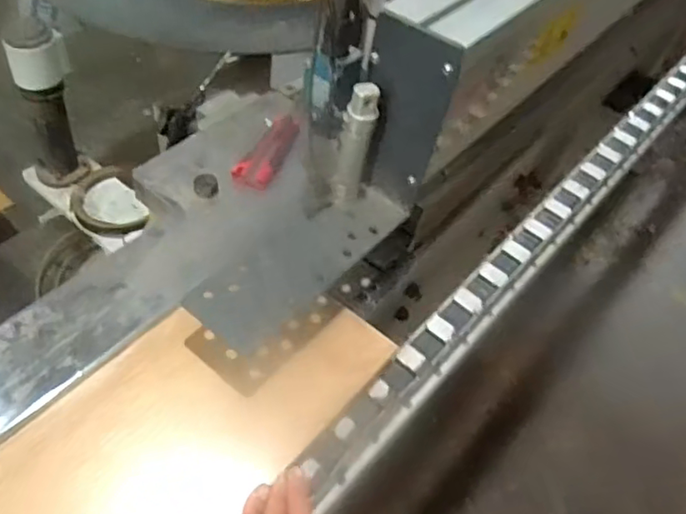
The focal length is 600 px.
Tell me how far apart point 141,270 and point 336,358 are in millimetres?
200

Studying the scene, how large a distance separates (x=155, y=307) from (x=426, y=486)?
44.03 inches

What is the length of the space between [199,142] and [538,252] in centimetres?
40.0

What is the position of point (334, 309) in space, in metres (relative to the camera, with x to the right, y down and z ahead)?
(-0.009, 0.049, 0.565)

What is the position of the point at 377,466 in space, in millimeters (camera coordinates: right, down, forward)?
(77, 496, 1428)

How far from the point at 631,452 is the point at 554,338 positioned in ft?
1.264

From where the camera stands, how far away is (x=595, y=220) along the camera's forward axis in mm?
1979

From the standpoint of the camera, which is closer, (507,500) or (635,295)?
(507,500)

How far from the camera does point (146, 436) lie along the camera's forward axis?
47.7 centimetres

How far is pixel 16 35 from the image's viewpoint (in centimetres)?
84.9

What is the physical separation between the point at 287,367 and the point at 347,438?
7.9 cm

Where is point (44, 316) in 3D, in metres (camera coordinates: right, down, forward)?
(-0.269, 0.053, 0.514)

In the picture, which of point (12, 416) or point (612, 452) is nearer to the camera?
point (12, 416)

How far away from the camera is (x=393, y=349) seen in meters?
0.549

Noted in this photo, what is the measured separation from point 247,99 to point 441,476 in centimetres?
109.2

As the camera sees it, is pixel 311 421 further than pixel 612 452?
No

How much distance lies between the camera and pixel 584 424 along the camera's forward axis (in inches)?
70.91

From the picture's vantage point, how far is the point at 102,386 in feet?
1.594

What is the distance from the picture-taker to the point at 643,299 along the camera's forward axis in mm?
1978

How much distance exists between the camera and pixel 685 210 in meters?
2.320

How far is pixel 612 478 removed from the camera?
5.210ft

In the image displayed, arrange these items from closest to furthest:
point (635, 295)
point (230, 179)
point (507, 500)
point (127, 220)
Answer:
point (230, 179)
point (127, 220)
point (507, 500)
point (635, 295)

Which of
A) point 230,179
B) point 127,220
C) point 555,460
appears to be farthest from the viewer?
point 555,460
